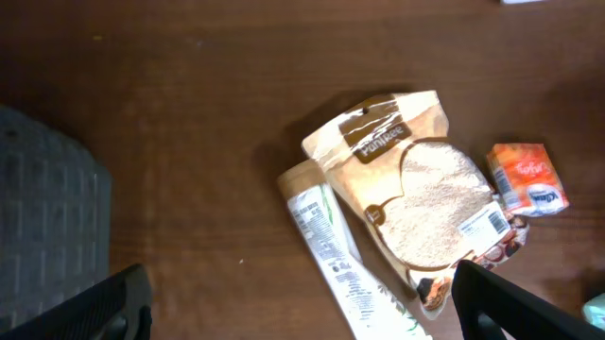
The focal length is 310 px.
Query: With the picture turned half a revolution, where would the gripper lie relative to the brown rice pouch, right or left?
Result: right
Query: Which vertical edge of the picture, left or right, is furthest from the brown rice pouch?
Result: left
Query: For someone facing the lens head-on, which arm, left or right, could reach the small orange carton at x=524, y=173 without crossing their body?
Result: left
